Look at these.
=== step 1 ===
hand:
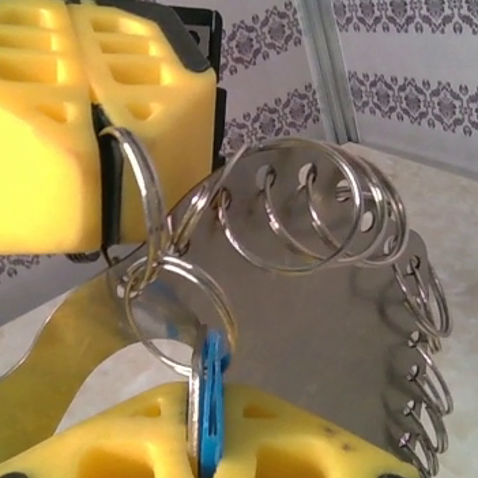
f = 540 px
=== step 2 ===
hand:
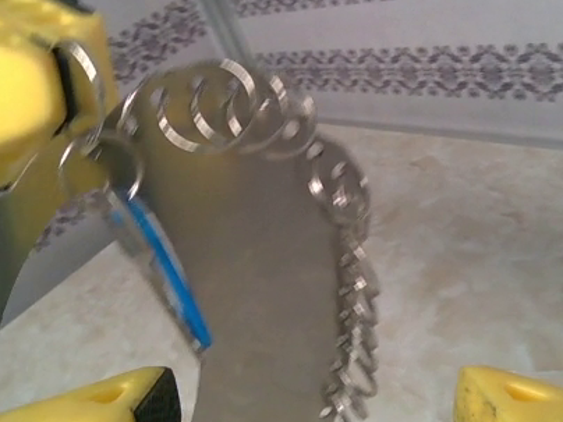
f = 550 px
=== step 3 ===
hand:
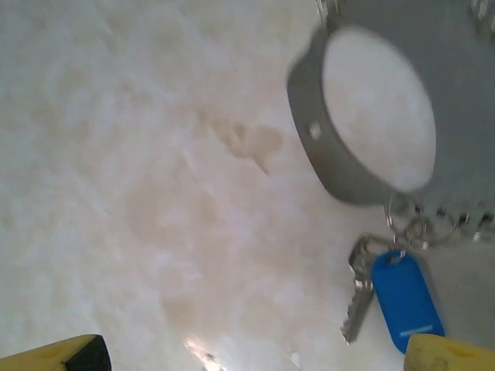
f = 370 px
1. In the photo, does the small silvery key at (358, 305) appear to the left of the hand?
Nope.
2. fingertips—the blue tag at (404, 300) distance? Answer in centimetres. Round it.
10 cm.
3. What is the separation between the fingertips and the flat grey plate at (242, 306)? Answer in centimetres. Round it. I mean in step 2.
5 cm.
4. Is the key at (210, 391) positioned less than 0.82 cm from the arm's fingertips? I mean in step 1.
Nope.
